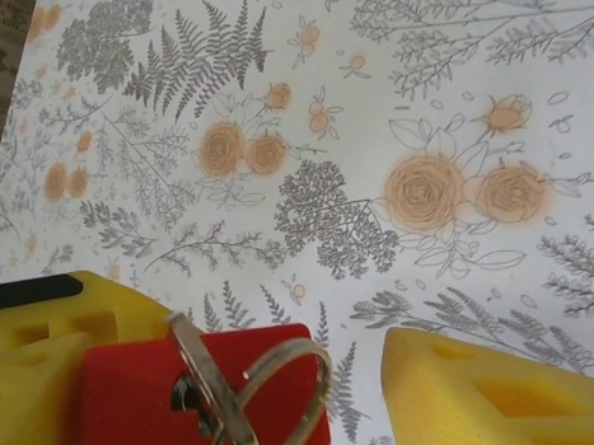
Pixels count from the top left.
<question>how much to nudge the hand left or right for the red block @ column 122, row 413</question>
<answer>1.9 cm to the left</answer>
